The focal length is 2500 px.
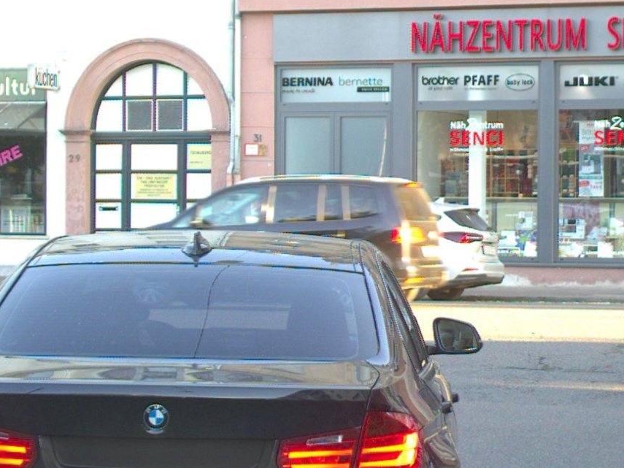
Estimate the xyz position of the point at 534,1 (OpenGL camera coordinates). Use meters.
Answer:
(3.50, 3.62, -39.16)

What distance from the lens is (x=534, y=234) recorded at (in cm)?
3978

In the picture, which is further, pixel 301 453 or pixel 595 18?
pixel 595 18

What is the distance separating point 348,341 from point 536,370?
43.5ft

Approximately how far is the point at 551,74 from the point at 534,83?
0.31 metres

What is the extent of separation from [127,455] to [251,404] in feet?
1.25

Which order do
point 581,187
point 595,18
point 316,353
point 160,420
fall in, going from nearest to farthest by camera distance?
point 160,420, point 316,353, point 595,18, point 581,187

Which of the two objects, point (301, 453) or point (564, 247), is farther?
point (564, 247)

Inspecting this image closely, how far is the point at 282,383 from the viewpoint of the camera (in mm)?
7299

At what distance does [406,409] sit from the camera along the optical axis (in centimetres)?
730

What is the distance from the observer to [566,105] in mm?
39214

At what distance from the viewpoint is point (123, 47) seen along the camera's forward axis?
139 feet

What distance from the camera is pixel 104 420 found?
711 centimetres

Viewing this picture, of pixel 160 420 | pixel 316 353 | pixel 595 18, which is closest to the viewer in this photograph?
pixel 160 420

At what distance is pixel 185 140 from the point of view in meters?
42.1

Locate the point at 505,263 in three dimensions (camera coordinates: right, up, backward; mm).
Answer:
(2731, -424, -35314)

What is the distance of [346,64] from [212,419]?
33.8 metres

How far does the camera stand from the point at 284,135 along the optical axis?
4112 centimetres

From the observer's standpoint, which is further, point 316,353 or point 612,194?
point 612,194

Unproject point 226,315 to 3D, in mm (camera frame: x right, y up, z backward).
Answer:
(-259, -244, -7623)

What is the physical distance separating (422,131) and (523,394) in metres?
21.3

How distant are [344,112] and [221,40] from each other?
2525 millimetres

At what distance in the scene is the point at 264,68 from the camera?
4114cm
